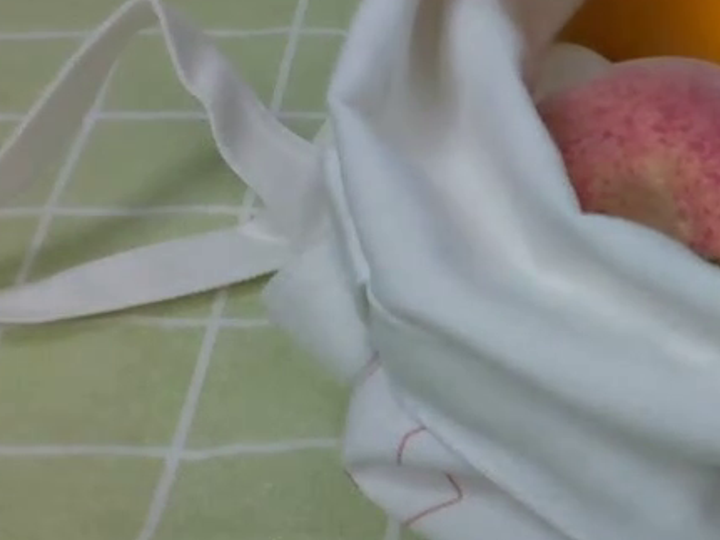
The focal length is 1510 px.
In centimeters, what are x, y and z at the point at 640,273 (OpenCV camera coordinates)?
(3.5, 0.0, 18.5)

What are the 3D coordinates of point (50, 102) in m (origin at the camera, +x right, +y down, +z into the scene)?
(-0.073, -0.040, 0.378)

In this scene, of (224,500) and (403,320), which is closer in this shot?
(403,320)

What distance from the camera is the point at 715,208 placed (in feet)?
0.732

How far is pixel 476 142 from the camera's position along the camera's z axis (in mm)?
209

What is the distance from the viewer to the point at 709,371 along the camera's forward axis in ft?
0.594

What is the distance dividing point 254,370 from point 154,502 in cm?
3.7

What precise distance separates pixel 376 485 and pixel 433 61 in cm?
6.4

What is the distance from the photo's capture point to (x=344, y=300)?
0.765 ft

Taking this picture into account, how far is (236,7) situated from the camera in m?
0.424

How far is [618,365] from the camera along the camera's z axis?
7.31 inches

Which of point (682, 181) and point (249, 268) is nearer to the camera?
point (682, 181)

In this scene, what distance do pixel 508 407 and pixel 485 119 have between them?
1.58 inches

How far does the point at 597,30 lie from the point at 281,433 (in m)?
0.105

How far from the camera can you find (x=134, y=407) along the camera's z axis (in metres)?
0.321

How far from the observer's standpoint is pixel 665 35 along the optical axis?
293 millimetres

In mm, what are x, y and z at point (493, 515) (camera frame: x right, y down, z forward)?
(19, 36, 220)

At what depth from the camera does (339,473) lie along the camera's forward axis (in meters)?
0.301

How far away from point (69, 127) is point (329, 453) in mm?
124

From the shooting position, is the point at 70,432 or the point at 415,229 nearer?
the point at 415,229
